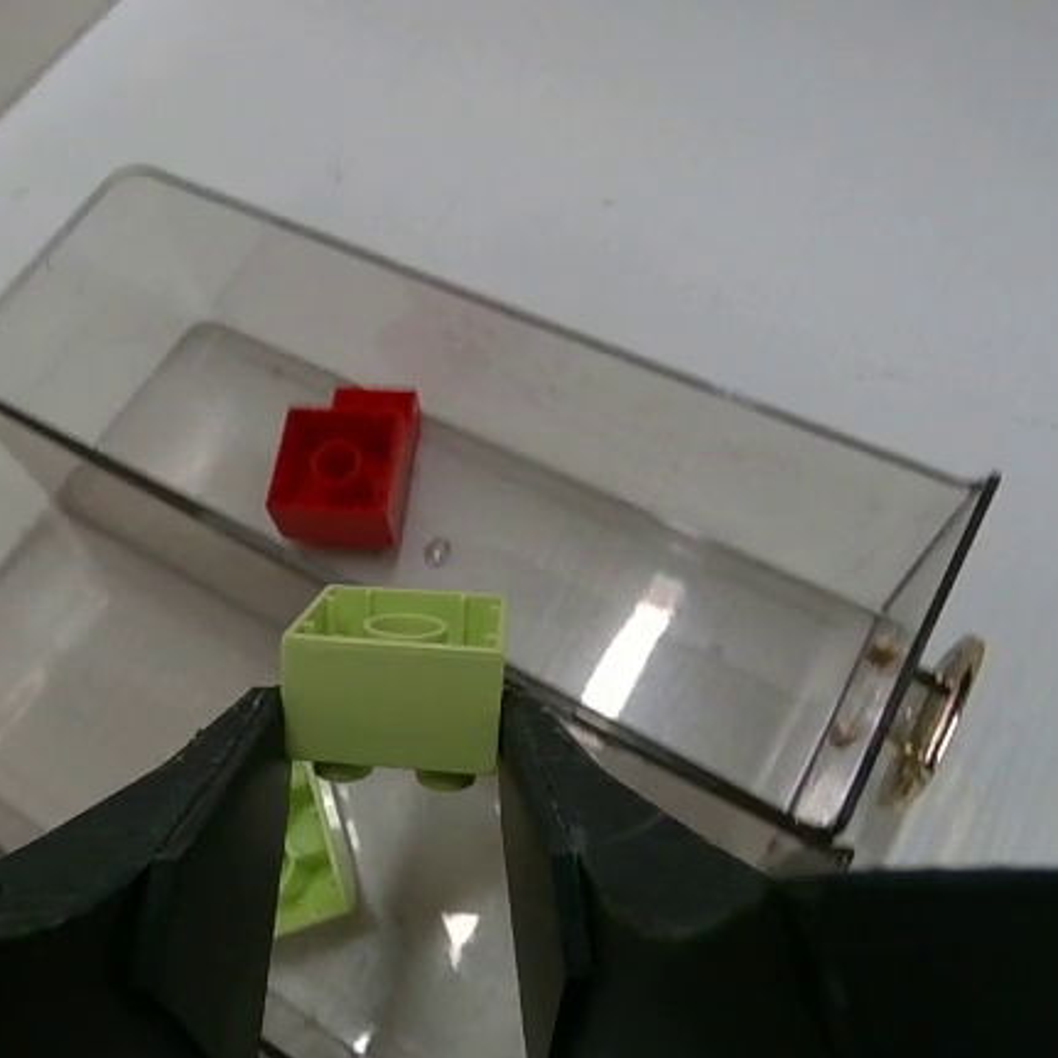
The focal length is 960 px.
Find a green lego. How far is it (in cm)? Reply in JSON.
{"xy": [391, 673], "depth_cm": 13.3}
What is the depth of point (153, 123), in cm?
34.7
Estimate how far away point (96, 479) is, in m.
0.28
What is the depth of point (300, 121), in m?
0.34
